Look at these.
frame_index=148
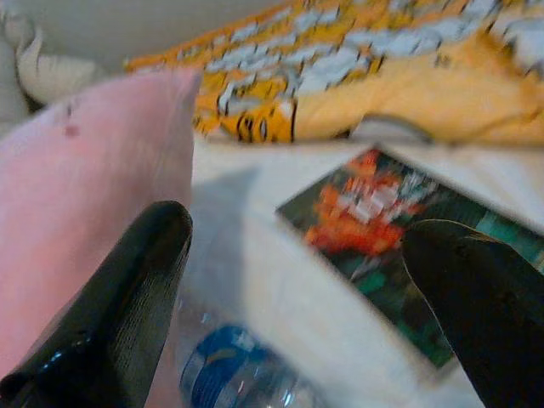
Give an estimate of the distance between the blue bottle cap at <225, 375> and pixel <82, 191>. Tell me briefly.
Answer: Estimated: 13.0 cm.
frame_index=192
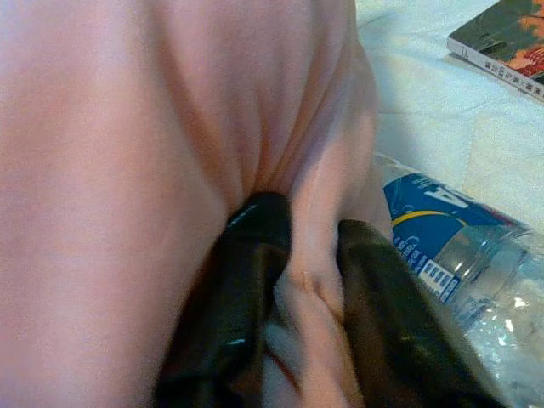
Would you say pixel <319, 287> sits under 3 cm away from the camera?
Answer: no
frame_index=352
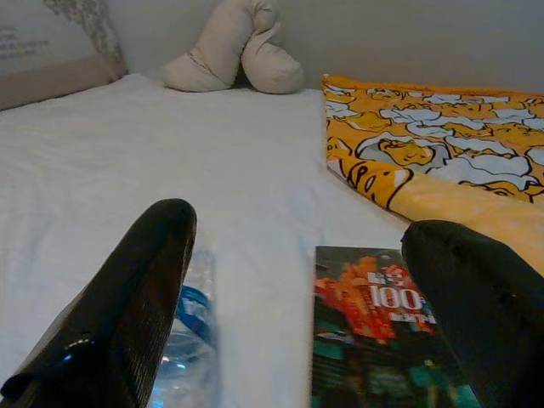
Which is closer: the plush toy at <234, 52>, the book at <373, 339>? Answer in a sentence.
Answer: Pretty sure it's the book.
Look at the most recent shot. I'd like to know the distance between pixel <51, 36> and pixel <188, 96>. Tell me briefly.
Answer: About 40.6 cm.
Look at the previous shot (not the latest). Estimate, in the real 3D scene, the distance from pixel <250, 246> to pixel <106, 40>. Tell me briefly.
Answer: Somewhere around 4.6 cm.
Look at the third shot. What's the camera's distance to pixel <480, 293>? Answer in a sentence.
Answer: I'd estimate 7.0 cm.
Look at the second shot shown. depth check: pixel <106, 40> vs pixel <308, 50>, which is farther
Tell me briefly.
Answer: Pixel <308, 50>, I'd say.
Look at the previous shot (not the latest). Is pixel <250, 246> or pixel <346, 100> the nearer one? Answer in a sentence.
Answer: It looks like pixel <250, 246> is nearer.
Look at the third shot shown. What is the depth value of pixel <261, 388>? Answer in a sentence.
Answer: It's roughly 24.9 cm from the lens.
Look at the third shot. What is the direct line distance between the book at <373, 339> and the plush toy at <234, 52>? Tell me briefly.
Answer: Around 101.1 cm.
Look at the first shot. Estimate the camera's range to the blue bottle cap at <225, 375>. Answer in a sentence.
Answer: The camera is 19.9 cm from the blue bottle cap at <225, 375>.
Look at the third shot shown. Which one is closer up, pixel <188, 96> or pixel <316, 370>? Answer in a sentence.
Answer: It looks like pixel <316, 370> is nearer.
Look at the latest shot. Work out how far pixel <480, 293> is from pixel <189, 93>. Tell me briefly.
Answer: ~110.3 cm
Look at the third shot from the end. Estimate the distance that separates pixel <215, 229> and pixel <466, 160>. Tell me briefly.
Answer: About 27.1 cm apart.
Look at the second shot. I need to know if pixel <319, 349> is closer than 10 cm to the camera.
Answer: yes
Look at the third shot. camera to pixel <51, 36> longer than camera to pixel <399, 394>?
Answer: yes
